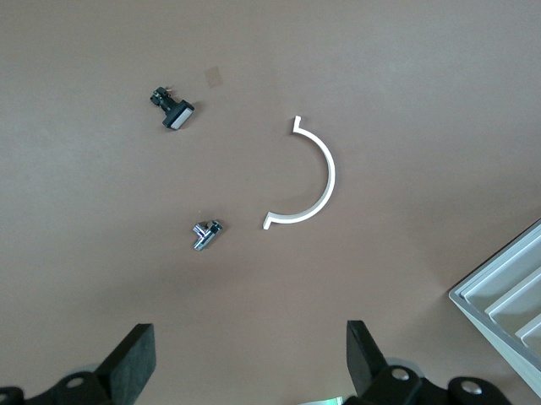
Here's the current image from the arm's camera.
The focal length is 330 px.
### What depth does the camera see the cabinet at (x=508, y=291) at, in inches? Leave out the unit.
22.1

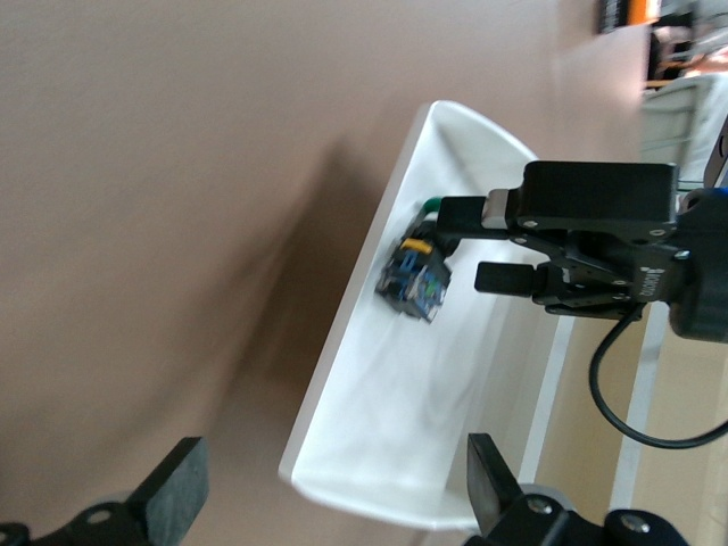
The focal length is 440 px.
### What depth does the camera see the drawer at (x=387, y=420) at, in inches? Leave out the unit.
13.0

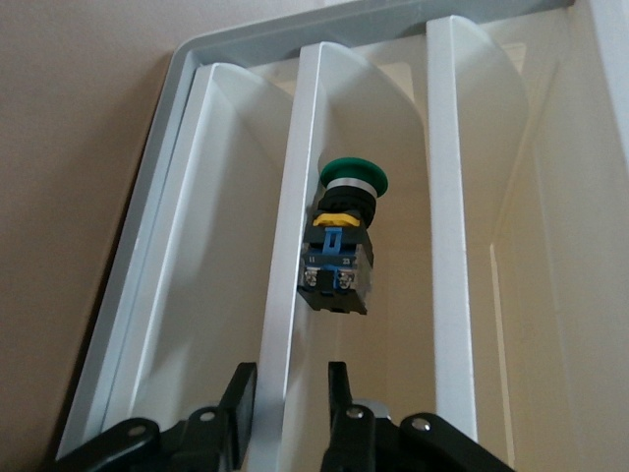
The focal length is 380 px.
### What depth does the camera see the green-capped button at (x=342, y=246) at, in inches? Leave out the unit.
7.1

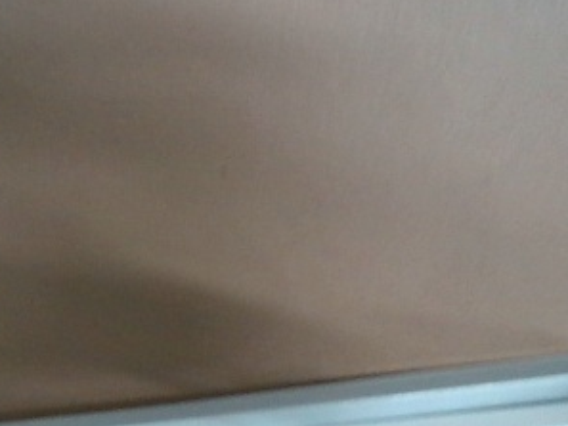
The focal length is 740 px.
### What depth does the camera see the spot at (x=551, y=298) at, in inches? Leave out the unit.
8.7

